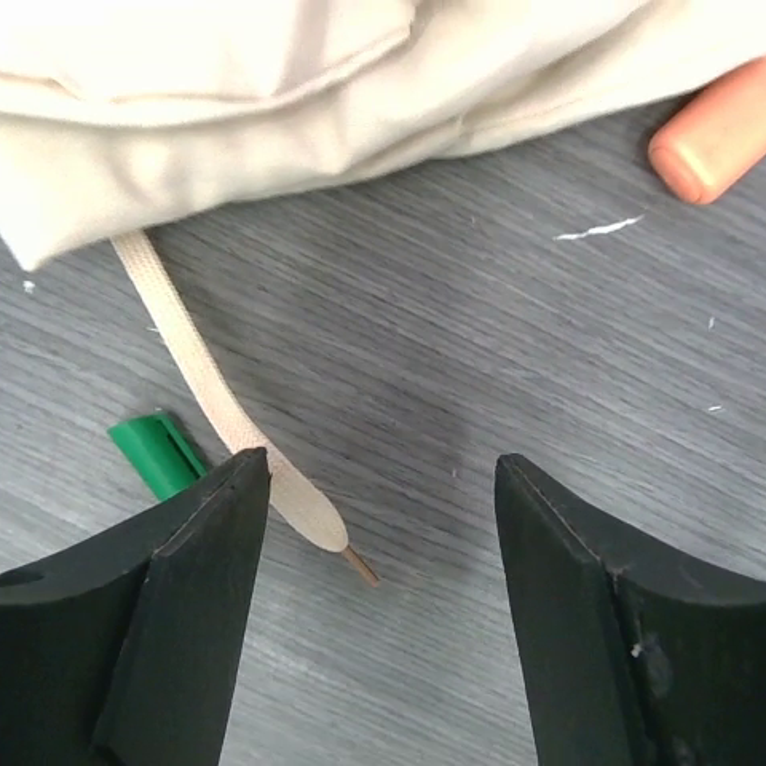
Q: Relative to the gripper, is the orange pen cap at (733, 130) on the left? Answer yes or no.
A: No
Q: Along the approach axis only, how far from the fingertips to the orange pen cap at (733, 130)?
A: About 72 mm.
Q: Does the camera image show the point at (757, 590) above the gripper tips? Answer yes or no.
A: No.
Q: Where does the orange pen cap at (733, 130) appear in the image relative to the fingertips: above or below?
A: Above.
